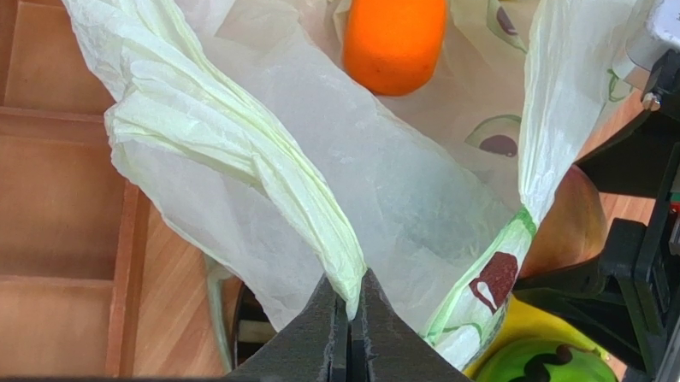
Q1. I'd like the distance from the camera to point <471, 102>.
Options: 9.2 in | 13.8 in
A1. 13.8 in

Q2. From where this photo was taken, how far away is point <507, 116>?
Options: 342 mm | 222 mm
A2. 342 mm

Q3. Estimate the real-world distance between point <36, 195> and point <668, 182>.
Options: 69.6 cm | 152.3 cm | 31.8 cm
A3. 31.8 cm

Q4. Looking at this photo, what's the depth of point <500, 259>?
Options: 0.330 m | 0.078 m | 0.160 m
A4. 0.160 m

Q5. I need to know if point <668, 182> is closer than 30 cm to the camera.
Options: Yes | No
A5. Yes

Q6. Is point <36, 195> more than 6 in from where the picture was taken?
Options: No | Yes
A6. Yes

